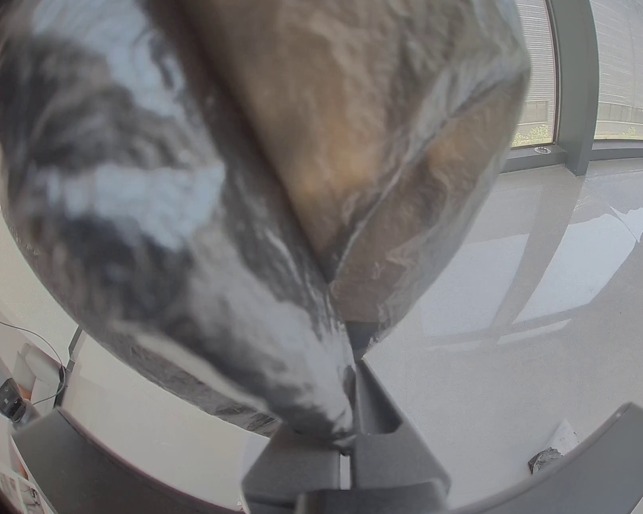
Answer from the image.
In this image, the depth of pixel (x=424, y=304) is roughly 45.1 centimetres.
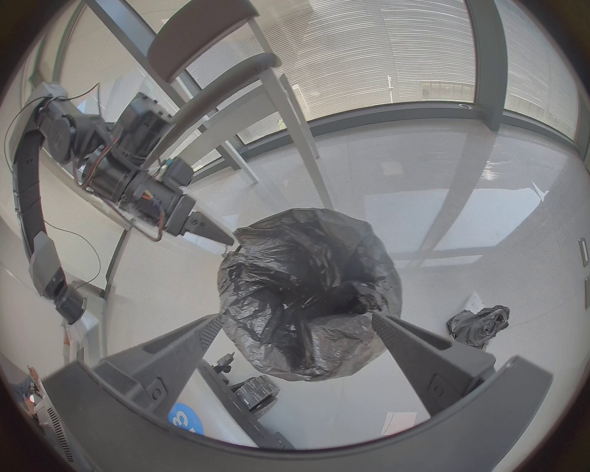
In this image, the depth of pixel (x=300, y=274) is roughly 26.4 centimetres.
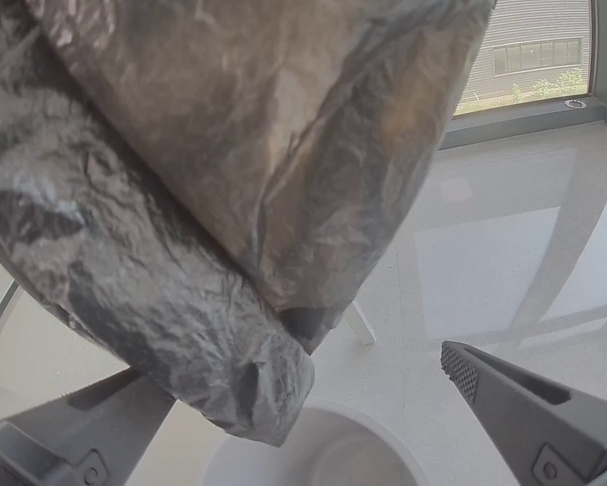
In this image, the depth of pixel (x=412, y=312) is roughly 46.6 centimetres.
